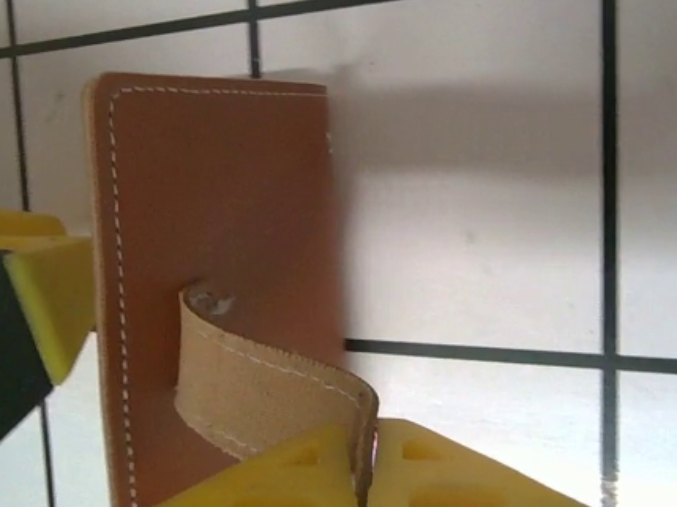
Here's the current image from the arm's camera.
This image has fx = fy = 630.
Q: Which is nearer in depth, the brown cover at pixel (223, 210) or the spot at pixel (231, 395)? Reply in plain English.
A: Looks like the spot at pixel (231, 395).
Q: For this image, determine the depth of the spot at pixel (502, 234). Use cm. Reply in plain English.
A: Around 16.7 cm.
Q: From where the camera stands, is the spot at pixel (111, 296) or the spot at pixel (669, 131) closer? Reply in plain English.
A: The spot at pixel (111, 296) is the nearer one.
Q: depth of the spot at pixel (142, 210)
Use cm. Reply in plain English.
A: Around 11.0 cm.
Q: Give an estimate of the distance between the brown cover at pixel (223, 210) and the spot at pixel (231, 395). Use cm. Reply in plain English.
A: Best guess: 4.3 cm.
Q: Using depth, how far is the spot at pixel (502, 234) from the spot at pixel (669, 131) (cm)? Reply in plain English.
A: I get 4.7 cm.
